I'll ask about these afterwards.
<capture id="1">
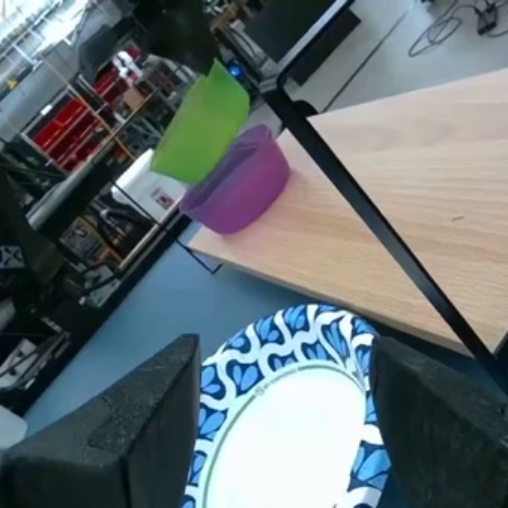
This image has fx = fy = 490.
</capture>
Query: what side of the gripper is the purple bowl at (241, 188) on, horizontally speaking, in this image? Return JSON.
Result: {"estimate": "left"}
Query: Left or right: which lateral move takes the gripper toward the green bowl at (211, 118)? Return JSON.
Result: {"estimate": "left"}
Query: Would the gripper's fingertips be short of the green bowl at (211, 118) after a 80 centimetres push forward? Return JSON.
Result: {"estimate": false}
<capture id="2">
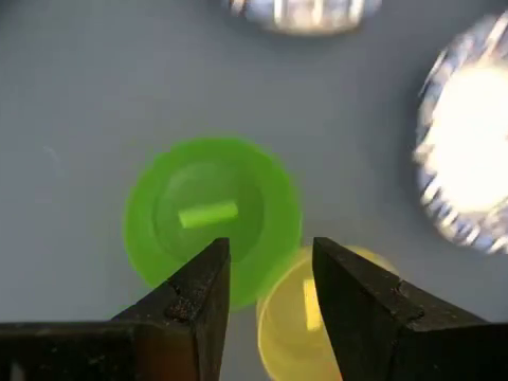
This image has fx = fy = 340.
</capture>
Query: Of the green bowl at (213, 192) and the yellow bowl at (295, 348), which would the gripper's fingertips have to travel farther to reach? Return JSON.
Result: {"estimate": "yellow bowl"}
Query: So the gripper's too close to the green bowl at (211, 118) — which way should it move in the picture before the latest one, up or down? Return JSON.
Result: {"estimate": "down"}
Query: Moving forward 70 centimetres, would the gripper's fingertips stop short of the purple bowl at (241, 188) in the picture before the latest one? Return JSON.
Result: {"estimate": false}
